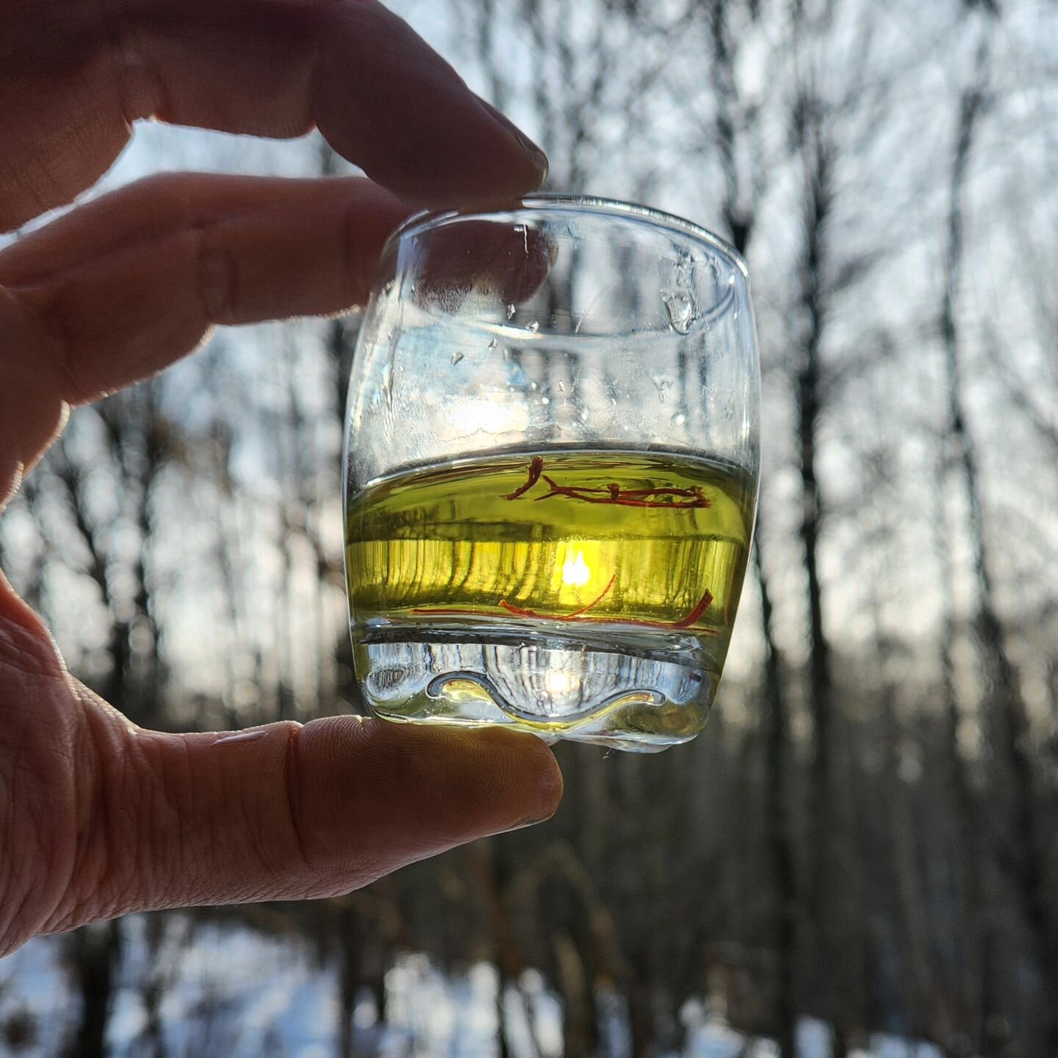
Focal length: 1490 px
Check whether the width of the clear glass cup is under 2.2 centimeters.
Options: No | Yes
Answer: No
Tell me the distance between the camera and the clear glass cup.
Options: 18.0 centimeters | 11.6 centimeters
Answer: 18.0 centimeters
